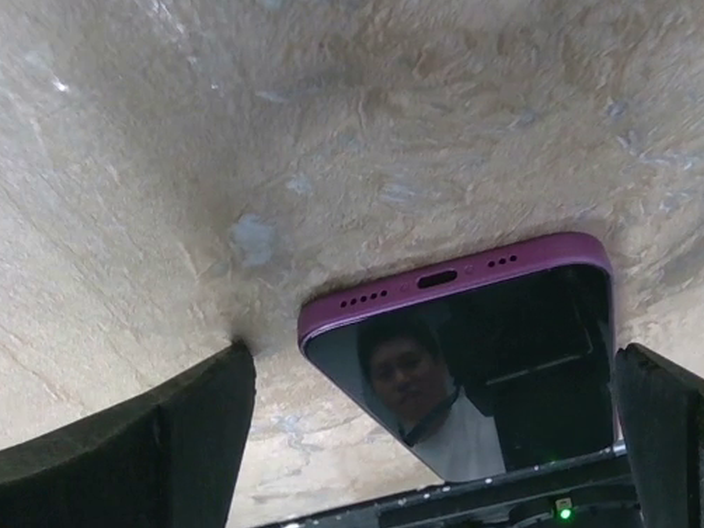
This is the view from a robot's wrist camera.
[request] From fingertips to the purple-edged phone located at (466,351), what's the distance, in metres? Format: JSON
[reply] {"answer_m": 0.008}
